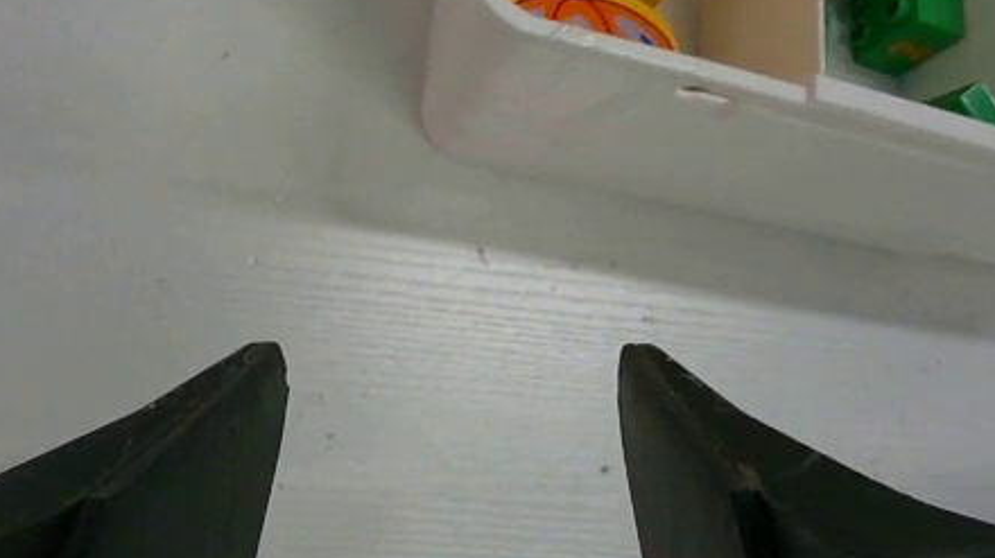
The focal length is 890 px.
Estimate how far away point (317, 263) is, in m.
0.24
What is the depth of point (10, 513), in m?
0.08
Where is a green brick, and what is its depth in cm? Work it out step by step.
Location: (907, 12)
Edges: (851, 10), (962, 10)
Apparent span = 962 - 851 = 111 px
Physical span ≈ 3.6 cm
Distance from the camera = focal length * physical span / apparent span = 890 * 3.6 / 111 = 28.9 cm
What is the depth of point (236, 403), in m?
0.12
